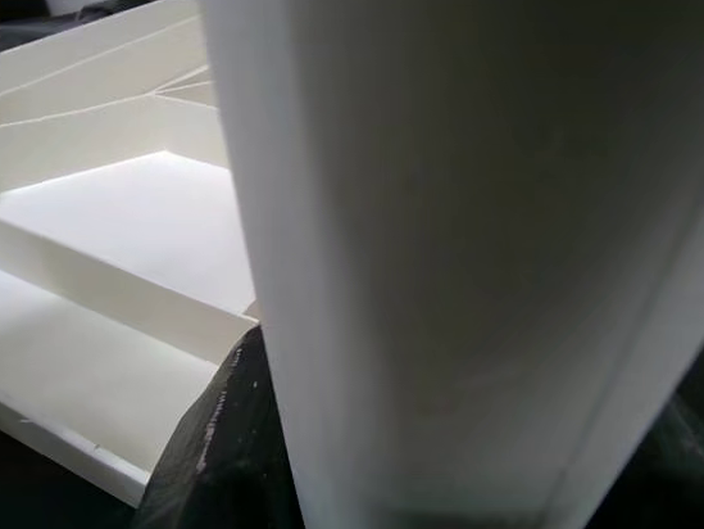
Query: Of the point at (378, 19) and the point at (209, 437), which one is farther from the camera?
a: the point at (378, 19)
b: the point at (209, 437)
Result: b
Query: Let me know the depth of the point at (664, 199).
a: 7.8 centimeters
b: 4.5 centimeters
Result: b
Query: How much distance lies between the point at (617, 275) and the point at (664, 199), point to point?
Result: 0.8 centimeters.
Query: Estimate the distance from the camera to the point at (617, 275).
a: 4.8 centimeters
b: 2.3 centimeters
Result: a
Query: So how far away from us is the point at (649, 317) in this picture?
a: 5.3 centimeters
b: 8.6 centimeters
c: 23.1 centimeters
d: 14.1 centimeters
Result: a
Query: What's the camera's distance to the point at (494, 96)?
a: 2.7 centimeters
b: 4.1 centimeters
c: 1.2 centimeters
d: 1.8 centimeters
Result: b
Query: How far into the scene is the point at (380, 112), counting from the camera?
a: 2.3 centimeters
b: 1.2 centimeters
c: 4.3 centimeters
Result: c
